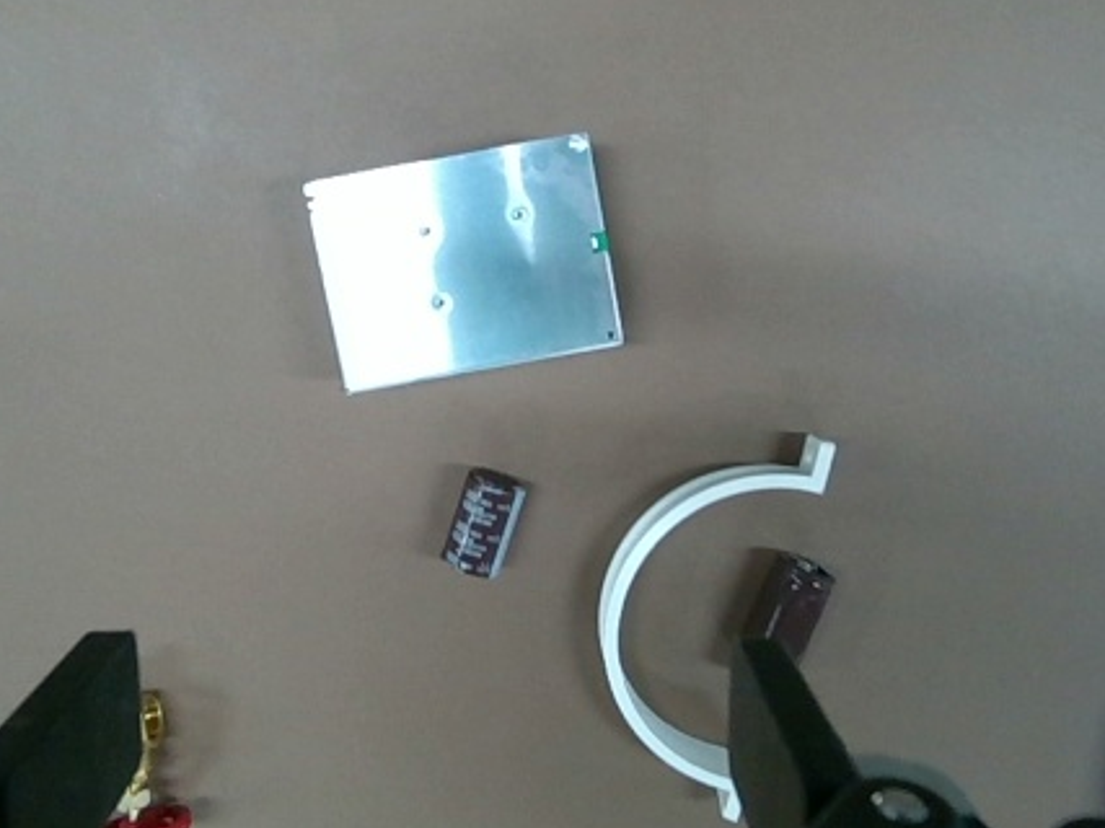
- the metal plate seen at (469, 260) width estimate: 5.0 inches
